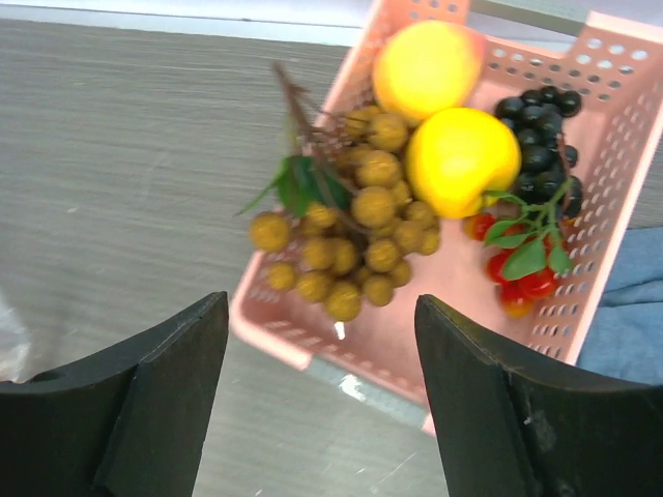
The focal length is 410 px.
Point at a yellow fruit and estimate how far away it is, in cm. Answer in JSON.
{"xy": [463, 154], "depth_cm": 27.7}
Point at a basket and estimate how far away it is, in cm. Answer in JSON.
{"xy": [632, 85], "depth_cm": 29.8}
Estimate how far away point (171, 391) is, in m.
0.096
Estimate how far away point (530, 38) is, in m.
0.329
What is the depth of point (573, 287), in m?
0.264
